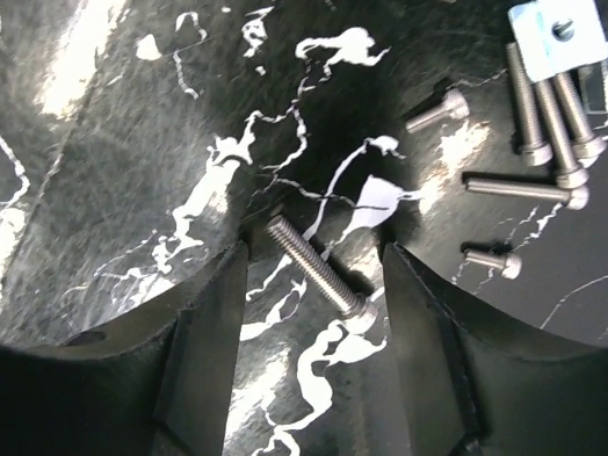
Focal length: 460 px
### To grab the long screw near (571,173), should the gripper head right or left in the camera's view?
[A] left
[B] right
B

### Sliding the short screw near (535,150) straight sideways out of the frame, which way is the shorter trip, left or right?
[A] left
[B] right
B

